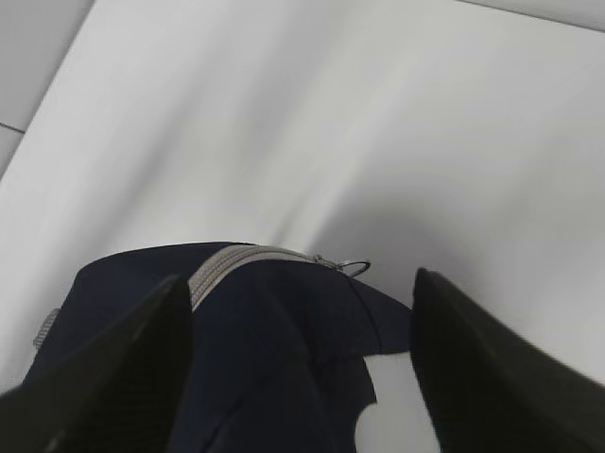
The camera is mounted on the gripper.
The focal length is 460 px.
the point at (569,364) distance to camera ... 29 cm.
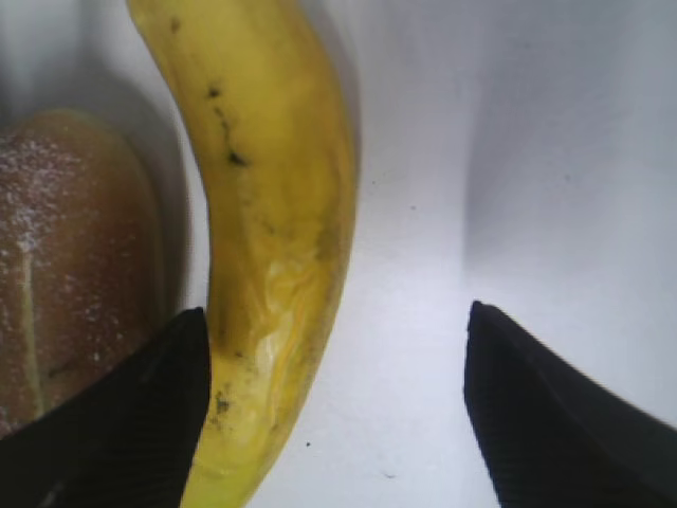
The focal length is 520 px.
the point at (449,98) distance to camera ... 14 cm.
